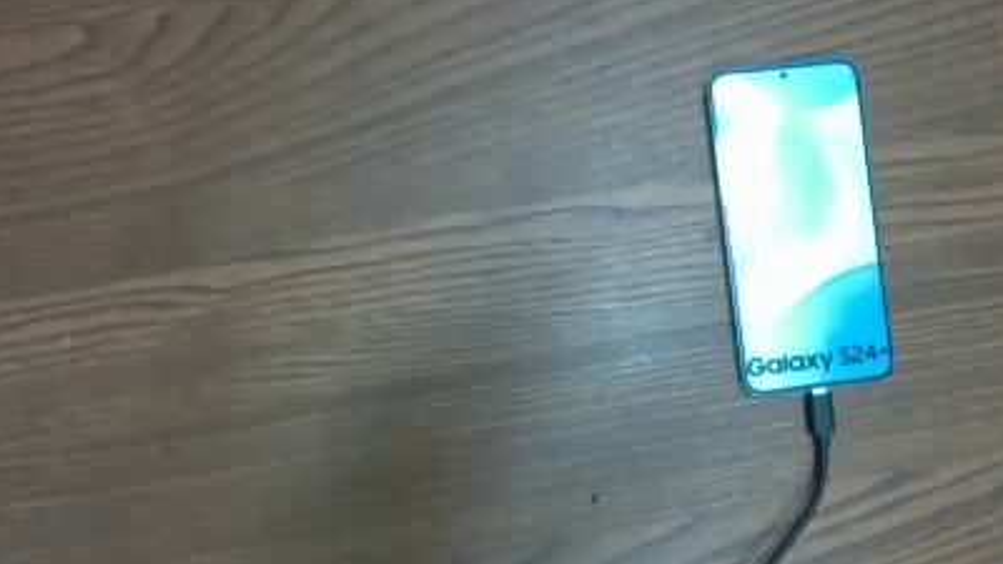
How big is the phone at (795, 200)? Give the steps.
Real size ~ 15.9 cm
Opposite edges: (779, 67), (820, 390)
Apparent size = sqrt((820 - 779)**2 + (390 - 67)**2) = 326 px
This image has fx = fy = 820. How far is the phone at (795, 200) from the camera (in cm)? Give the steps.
Depth = focal length * real size / apparent size = 820 * 15.9 / 326 = 40.0 cm
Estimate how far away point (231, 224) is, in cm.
38.6
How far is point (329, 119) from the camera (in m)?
0.39
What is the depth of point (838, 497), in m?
0.41
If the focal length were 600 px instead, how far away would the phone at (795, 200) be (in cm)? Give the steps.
Depth = focal length * real size / apparent size = 600 * 15.9 / 326 = 29.3 cm
